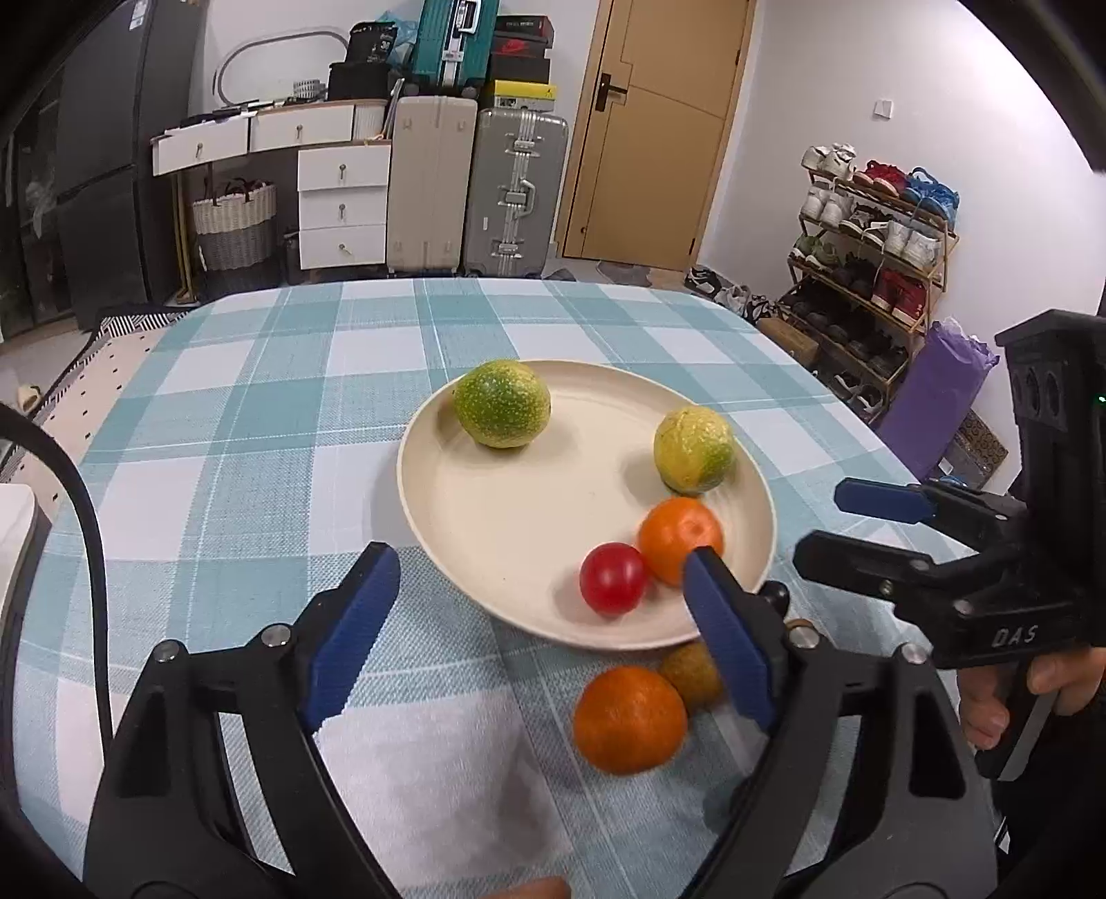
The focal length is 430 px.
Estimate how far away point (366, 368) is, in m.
0.357
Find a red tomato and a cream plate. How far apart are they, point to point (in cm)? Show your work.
Red tomato: pixel (612, 572), depth ≈ 19.6 cm
Cream plate: pixel (509, 523), depth ≈ 24.6 cm
Gap in the image plane ≈ 5.6 cm
Depth gap = 24.6 - 19.6 = 5.0 cm
Distance = √(gap in the image plane² + depth gap²) = √(5.6² + 5.0²) = 7.5 cm
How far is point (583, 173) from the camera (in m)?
2.194
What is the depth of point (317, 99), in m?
1.290
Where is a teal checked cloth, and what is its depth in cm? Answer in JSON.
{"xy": [240, 469], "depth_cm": 24.0}
